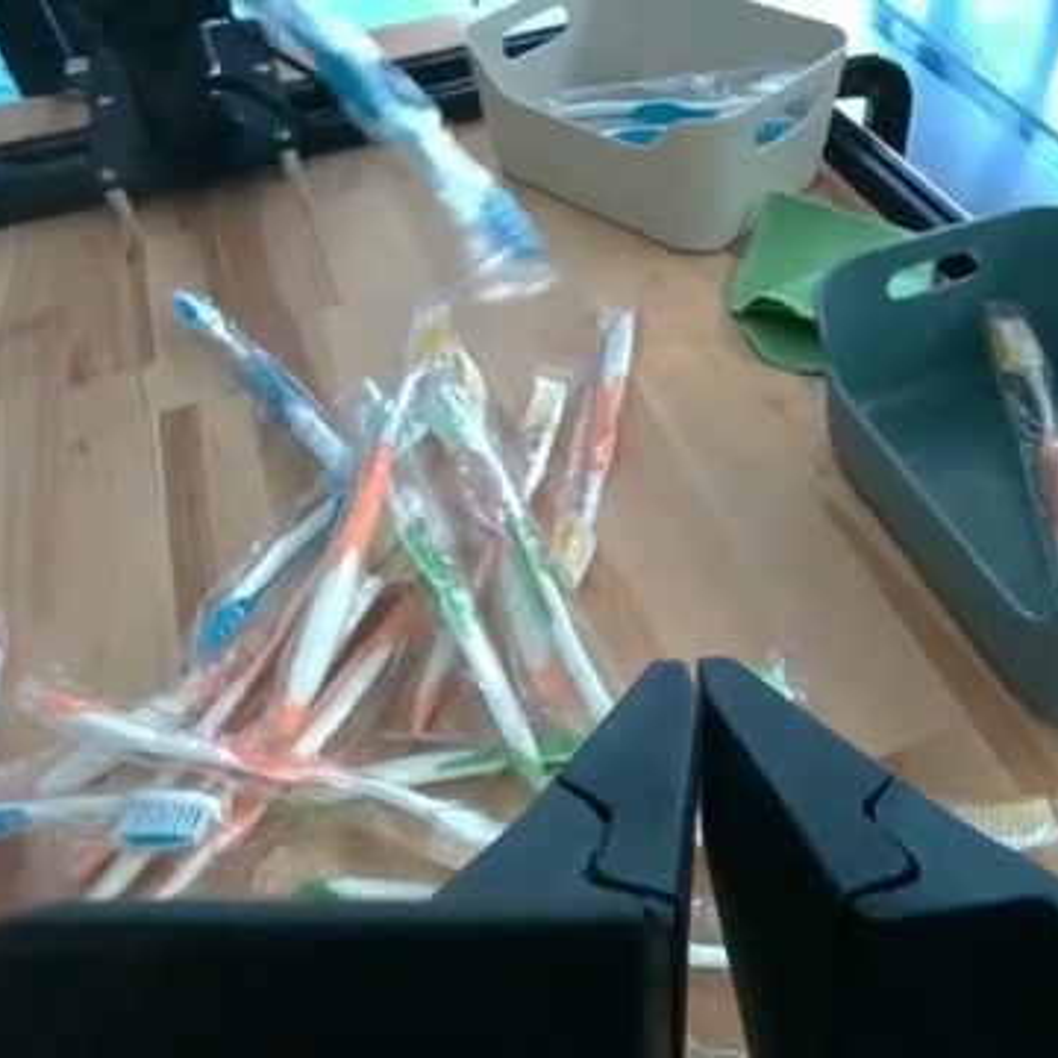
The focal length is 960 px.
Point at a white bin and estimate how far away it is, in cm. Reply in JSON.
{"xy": [677, 189], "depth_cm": 49.8}
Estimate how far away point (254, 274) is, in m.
0.536
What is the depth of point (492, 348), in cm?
48.3
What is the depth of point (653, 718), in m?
0.086
